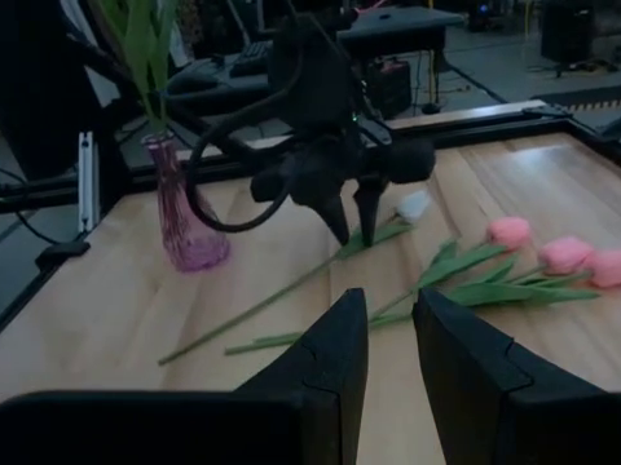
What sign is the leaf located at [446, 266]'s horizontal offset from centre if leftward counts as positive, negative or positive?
negative
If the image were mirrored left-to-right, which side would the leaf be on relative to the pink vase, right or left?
left
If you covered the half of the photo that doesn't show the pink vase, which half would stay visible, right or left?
left
